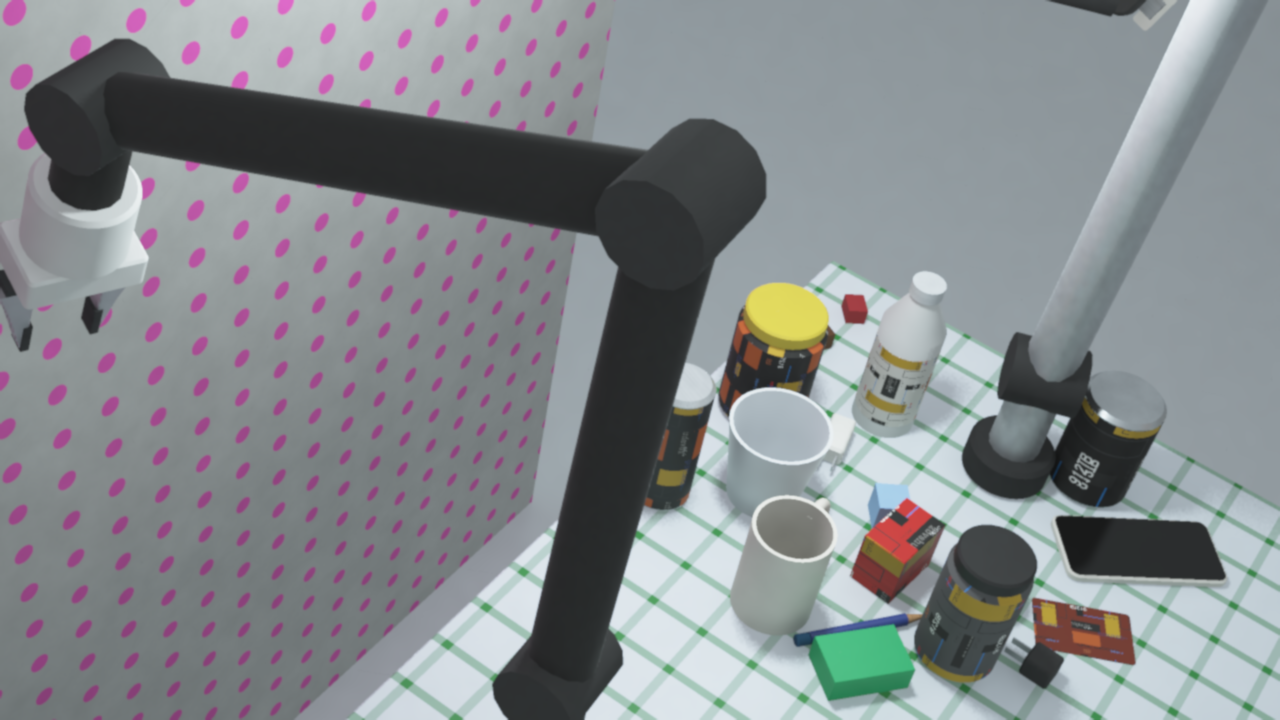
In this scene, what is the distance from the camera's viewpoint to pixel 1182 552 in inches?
59.97

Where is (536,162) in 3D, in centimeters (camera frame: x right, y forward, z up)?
(-5.1, 84.8, 9.8)

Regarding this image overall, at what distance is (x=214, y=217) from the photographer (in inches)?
53.86

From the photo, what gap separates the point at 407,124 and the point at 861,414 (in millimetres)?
778

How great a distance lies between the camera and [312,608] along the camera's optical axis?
188.9cm

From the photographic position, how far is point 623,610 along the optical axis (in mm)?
1390

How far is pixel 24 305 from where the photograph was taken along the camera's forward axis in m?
1.10

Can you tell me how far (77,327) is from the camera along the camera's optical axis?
1292mm

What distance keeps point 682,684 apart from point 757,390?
0.890 feet

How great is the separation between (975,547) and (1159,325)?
5.168 feet

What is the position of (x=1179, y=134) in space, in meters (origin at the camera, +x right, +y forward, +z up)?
(0.390, 1.240, 0.163)

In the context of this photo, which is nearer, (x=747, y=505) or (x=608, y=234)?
(x=608, y=234)

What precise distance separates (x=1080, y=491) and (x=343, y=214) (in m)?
0.71

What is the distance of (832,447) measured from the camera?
5.036ft

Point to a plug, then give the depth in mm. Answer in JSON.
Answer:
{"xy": [1037, 662], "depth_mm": 1389}

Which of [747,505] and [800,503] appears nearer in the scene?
[800,503]

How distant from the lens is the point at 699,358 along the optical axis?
2.55 m

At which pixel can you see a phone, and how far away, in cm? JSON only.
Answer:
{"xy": [1137, 551], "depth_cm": 151.6}

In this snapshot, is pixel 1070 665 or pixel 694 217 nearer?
pixel 694 217
